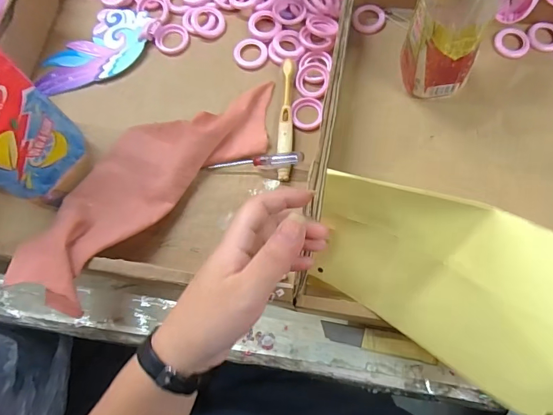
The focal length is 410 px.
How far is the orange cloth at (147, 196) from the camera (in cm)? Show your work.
Opposite edges: (38, 283), (268, 82)
True size across the view ≈ 29.6 cm
Apparent size = √((268 − 38)² + (283 − 82)²) = 305 px
Distance from the camera = focal length × true size ÷ apparent size = 410 × 29.6 ÷ 305 = 39.8 cm
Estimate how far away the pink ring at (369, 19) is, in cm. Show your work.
Opposite edges: (351, 18), (387, 18)
True size across the view ≈ 4.0 cm
Apparent size = 387 − 351 = 36 px
Distance from the camera = focal length × true size ÷ apparent size = 410 × 4.0 ÷ 36 = 45.6 cm
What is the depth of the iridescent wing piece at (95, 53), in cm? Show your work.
Opposite edges: (49, 96), (145, 12)
True size across the view ≈ 14.4 cm
Apparent size = √((145 − 49)² + (96 − 12)²) = 128 px
Distance from the camera = focal length × true size ÷ apparent size = 410 × 14.4 ÷ 128 = 46.1 cm
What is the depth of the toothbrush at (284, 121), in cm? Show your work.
Opposite edges: (286, 59), (283, 183)
True size across the view ≈ 12.9 cm
Apparent size = √((286 − 283)² + (183 − 59)²) = 124 px
Distance from the camera = focal length × true size ÷ apparent size = 410 × 12.9 ÷ 124 = 42.7 cm
